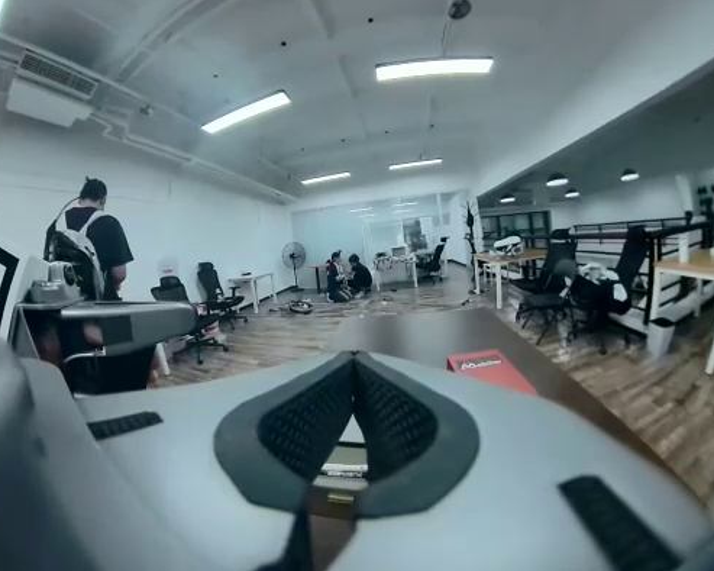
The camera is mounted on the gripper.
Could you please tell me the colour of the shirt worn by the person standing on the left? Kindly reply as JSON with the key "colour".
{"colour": "black"}

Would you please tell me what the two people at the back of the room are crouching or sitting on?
The floor

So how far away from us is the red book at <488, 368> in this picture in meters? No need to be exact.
0.6

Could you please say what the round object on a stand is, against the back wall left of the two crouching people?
A standing fan

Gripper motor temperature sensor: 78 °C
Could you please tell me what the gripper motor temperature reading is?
78 °C

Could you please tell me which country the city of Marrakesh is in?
Morocco

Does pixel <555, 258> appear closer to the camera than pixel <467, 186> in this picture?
Yes.

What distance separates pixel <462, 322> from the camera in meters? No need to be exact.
1.0

